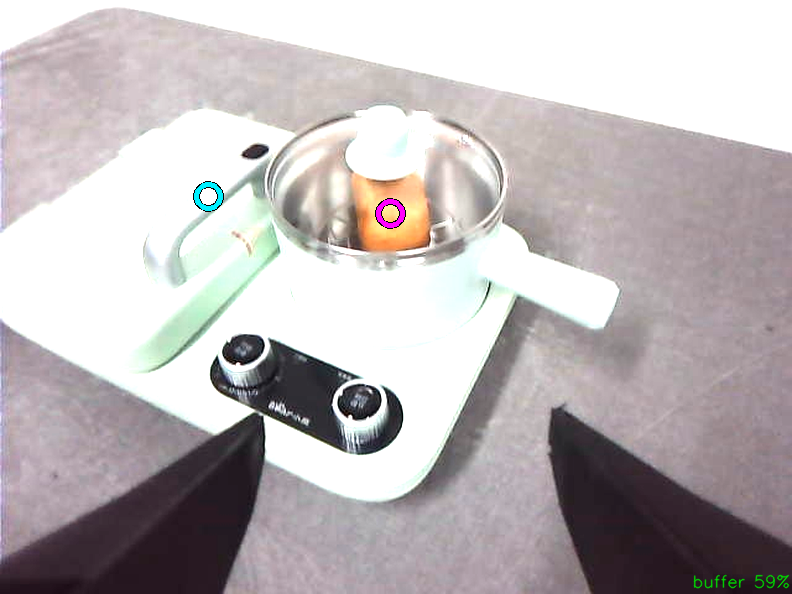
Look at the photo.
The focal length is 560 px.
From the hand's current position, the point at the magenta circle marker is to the left.
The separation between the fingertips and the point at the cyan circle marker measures 308 mm.
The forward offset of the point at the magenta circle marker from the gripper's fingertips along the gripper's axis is 249 mm.
